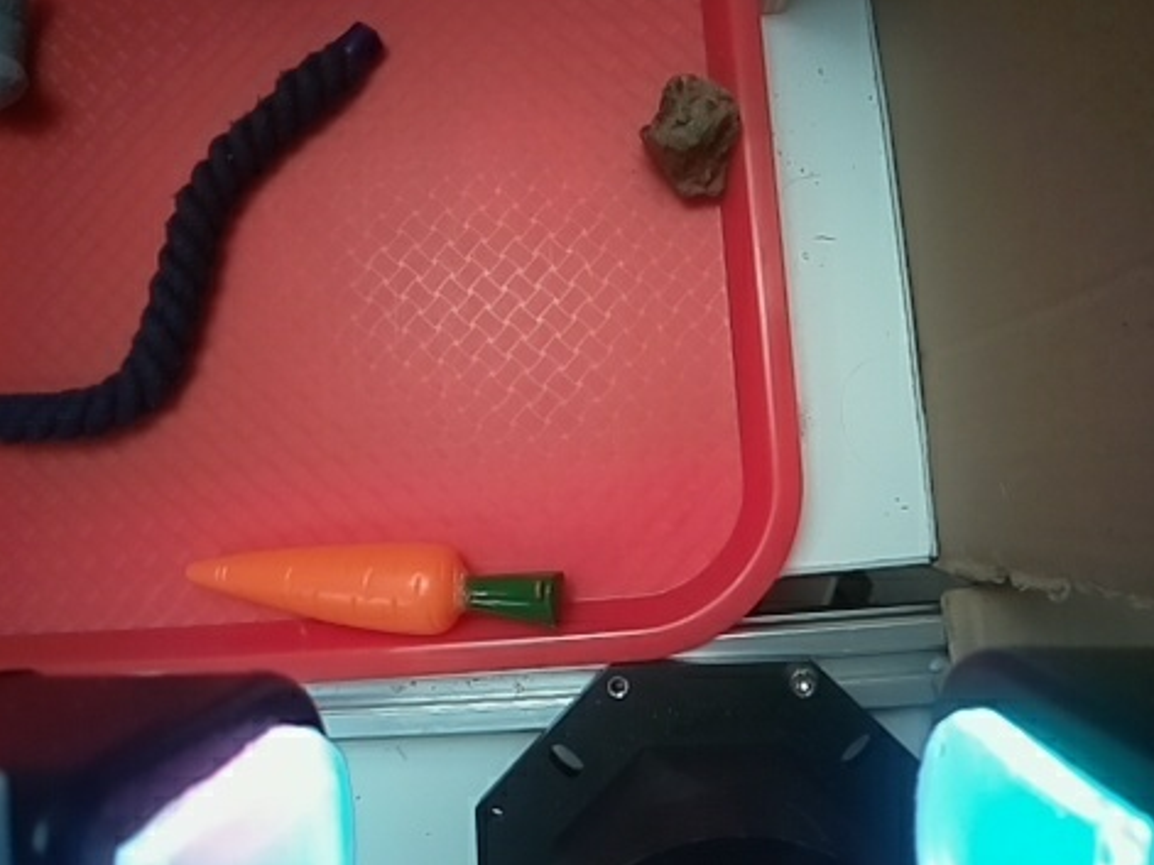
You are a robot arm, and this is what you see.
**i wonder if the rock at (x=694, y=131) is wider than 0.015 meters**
Yes.

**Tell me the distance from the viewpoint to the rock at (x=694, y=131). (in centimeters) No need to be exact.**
25 centimeters.

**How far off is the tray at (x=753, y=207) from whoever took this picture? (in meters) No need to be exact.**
0.27 meters.

